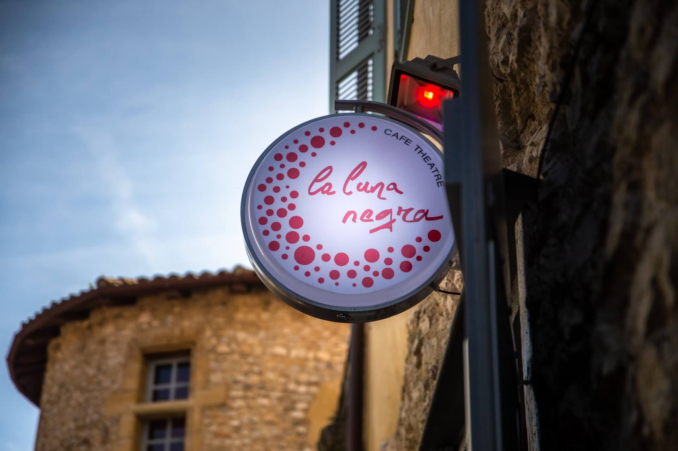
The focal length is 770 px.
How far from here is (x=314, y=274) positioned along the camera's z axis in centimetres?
261

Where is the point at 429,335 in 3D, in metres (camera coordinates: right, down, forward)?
(0.49, 0.59, 4.16)

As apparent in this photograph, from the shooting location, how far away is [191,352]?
10.0 metres

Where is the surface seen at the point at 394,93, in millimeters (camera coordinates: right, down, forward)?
(238, -562, 3285)

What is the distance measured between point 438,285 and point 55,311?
29.0ft

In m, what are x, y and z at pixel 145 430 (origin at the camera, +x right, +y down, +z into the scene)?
(-2.46, 2.61, 9.84)

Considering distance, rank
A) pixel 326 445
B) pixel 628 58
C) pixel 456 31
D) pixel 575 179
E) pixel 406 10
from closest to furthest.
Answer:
1. pixel 628 58
2. pixel 575 179
3. pixel 456 31
4. pixel 406 10
5. pixel 326 445

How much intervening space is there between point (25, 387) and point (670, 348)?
12.1 metres

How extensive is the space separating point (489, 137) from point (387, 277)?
2.60 feet

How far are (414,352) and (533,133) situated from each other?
2.08 metres

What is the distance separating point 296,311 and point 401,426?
220 inches

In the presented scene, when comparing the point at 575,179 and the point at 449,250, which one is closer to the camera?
the point at 575,179

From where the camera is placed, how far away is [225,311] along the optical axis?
9992 millimetres

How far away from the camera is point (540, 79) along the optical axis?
2.37 meters

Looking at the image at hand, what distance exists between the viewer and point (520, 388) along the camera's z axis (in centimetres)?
236

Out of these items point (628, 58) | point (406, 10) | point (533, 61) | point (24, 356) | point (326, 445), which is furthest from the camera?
point (24, 356)

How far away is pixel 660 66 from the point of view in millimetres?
1450

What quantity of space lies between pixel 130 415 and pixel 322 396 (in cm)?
240

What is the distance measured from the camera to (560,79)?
7.06ft

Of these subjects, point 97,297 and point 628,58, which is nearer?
point 628,58

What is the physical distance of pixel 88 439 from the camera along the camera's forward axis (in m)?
9.73

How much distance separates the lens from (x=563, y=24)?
208 centimetres

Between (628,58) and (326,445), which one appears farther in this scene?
(326,445)
